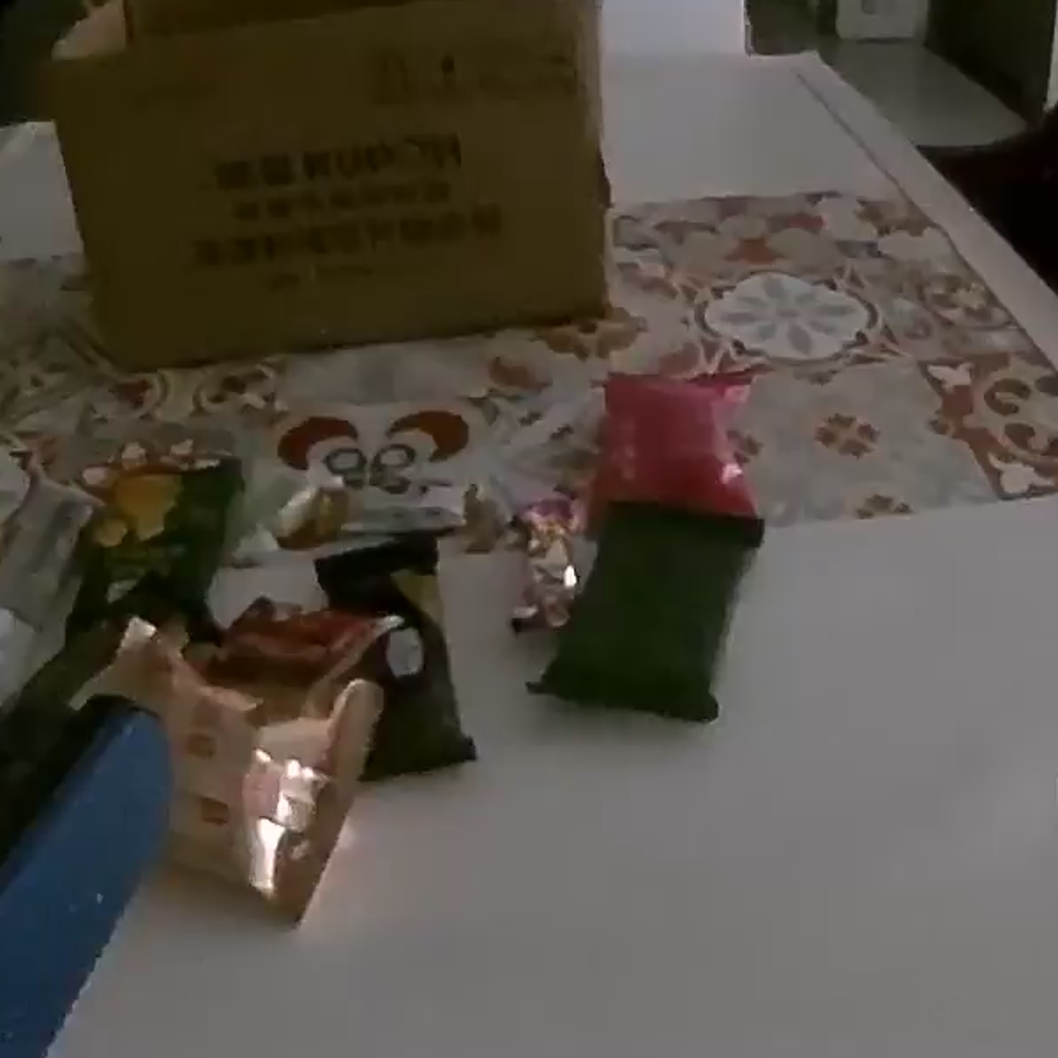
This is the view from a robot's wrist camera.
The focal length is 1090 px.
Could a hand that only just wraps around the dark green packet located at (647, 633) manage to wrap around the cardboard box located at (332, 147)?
no
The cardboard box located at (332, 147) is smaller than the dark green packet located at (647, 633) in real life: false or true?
false
